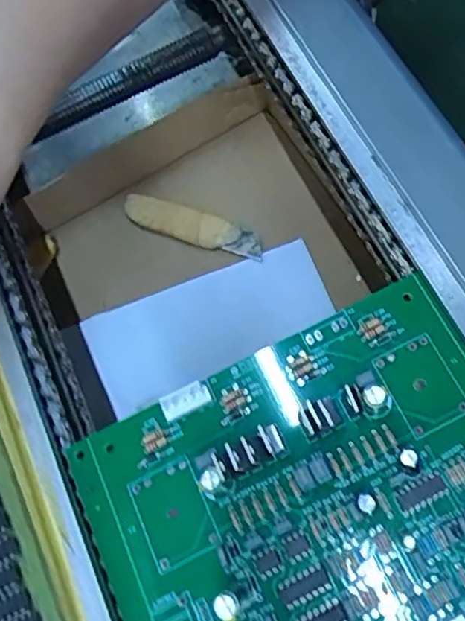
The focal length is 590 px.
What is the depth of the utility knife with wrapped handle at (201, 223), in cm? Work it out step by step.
Endpoints: (124, 204), (261, 249)
Physical size ≈ 9.3 cm
Size in pixels = √((261 − 124)² + (249 − 204)²) = 144 px
Depth = focal length × physical size / size in pixels = 590 × 9.3 / 144 = 38.1 cm
